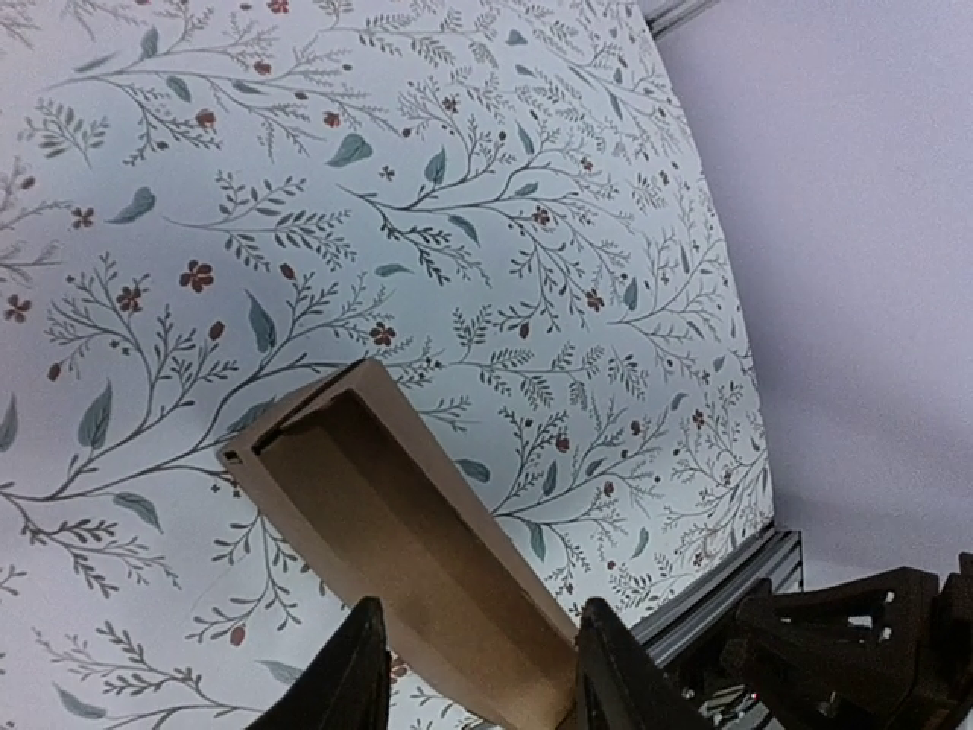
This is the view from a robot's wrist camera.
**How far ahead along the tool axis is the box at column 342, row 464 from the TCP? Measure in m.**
approximately 0.068 metres

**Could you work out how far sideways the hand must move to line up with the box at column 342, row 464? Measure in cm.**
left by 4.5 centimetres

